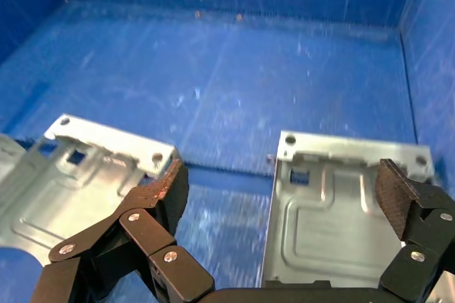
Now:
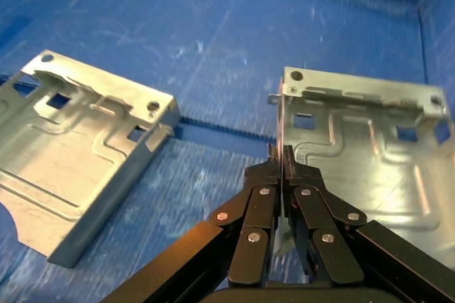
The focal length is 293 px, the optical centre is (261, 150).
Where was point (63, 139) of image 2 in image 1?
[82, 193]
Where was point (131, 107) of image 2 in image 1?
[138, 161]
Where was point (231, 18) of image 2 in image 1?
[224, 62]
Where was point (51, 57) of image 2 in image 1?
[68, 120]
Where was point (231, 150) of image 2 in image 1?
[230, 189]
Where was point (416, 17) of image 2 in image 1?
[398, 39]
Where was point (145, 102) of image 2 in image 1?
[150, 154]
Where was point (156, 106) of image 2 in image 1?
[160, 157]
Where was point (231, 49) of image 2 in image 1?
[225, 93]
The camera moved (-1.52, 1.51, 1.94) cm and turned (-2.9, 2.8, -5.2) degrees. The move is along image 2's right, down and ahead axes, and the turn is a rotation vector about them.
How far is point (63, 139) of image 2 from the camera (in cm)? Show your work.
Same point in image 1: (82, 193)
Lens distortion: small
Corrected for the turn = (82, 193) rotated by (2.9, -2.8, 5.2) degrees = (60, 162)
Disparity in y = 162 - 139 = 23 px
Pixels from centre = 162 - 150 = 12 px
Depth = (focal length · move down - pixels from centre · move ahead) / disparity = (293 · 1.51 - 12 · 1.94) / 23 = (442.43 - 23.28) / 23 = 419.15 / 23 = 18.2 cm
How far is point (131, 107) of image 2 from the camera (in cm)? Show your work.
Same point in image 1: (138, 161)
Lens distortion: small
Corrected for the turn = (138, 161) rotated by (2.9, -2.8, 5.2) degrees = (121, 134)
Disparity in y = 134 - 107 = 27 px
Pixels from centre = 134 - 150 = -16 px
Depth = (focal length · move down - pixels from centre · move ahead) / disparity = (293 · 1.51 - (-16) · 1.94) / 27 = (442.43 - (-31.04)) / 27 = 473.47 / 27 = 17.5 cm
